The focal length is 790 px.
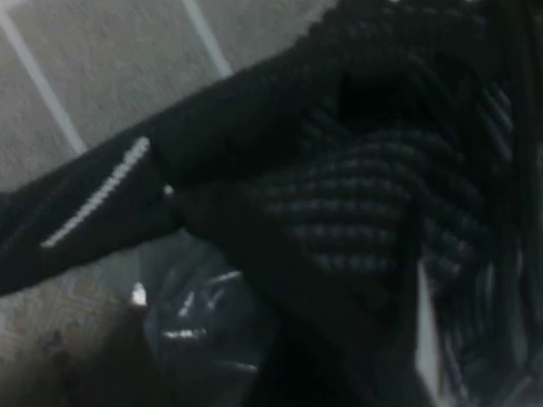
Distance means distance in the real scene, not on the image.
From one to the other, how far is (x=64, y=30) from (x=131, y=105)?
0.02 meters

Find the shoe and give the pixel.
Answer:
(383,184)

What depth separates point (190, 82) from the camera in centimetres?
18.3

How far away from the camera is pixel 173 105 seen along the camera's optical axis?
17.1cm

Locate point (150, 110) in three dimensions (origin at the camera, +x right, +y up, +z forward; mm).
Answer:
(-28, 22, 181)

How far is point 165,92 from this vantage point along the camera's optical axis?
18.1cm

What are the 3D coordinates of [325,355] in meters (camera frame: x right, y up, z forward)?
(0.005, -0.015, 0.079)

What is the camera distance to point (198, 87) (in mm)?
183

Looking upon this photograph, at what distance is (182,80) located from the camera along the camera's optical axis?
182 millimetres

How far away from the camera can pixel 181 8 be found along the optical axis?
18.0 centimetres

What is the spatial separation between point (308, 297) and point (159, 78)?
0.10 meters

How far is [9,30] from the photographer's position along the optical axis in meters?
0.17

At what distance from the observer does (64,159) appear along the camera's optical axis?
0.581 ft
